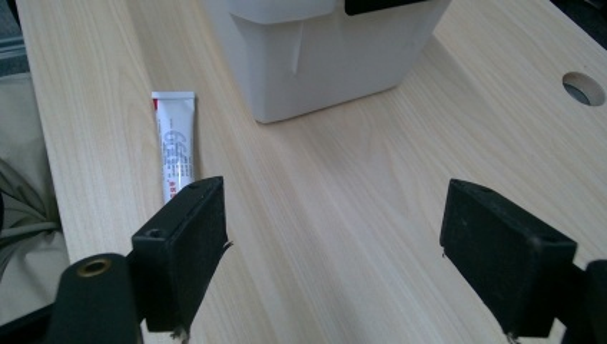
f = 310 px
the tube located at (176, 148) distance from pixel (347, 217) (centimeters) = 14
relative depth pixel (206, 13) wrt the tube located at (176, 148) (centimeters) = 9
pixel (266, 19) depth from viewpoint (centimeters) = 16
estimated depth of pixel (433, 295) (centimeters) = 23
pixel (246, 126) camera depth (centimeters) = 27
